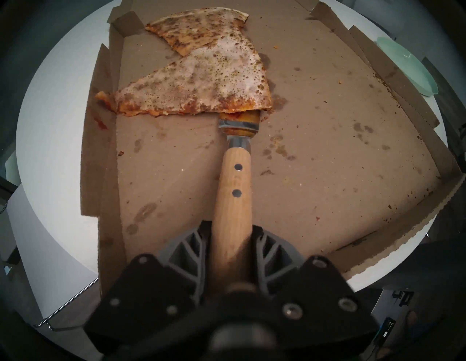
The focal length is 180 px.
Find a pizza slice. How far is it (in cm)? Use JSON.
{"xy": [191, 29], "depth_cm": 24.5}
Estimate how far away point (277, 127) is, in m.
0.197
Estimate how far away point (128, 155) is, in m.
0.175
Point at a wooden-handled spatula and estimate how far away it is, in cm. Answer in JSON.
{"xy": [232, 223], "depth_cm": 10.7}
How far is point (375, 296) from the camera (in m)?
0.491
